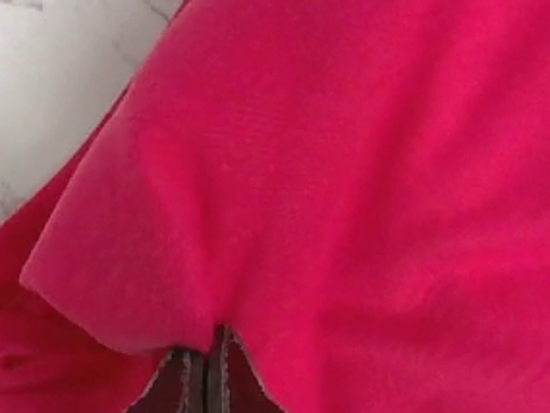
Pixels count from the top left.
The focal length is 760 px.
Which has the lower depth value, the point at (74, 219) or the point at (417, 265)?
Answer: the point at (74, 219)
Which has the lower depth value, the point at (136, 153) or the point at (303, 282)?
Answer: the point at (136, 153)
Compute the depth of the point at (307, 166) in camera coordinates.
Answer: 6.4 in
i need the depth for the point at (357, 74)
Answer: 6.3 in
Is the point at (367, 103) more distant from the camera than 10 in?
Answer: no
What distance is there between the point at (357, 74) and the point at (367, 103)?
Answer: 0.3 in
